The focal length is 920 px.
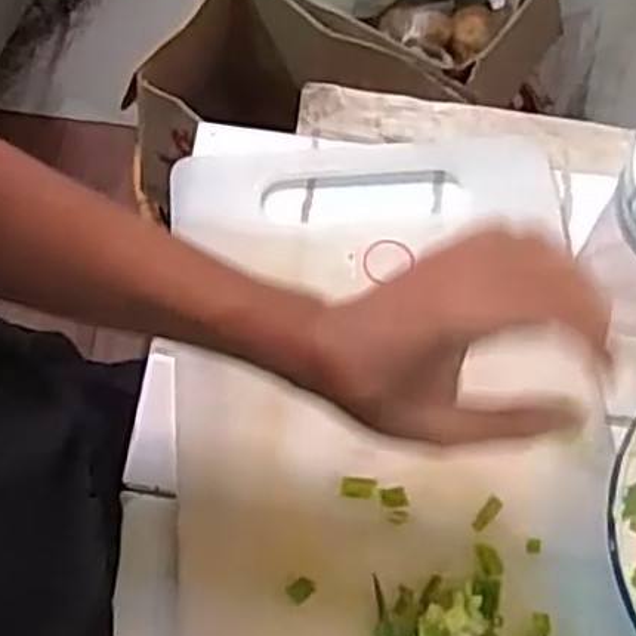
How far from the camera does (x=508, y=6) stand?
3.493ft

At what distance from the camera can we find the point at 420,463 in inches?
21.35

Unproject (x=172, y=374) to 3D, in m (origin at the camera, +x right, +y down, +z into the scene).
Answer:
(-0.090, 0.033, 0.560)

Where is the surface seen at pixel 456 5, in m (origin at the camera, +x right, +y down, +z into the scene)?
(0.167, -0.384, 1.099)

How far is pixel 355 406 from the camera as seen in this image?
45.2 cm

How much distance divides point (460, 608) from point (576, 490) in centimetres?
9.5

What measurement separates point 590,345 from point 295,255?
224 mm

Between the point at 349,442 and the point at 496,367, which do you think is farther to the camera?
the point at 349,442

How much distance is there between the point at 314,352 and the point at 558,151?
28.8 centimetres

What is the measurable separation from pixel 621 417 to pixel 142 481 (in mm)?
284

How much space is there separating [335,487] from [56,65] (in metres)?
1.519

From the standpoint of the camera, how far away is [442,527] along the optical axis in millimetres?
536

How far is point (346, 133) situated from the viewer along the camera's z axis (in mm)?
638

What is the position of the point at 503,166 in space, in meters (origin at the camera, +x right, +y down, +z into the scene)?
(0.120, -0.102, 0.607)

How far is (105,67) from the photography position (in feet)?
5.945

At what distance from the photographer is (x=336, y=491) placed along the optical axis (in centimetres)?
54.0

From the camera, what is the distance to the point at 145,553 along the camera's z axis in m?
0.530

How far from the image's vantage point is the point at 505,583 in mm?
528

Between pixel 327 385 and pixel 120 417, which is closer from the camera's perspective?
pixel 327 385

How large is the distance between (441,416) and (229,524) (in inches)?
6.40
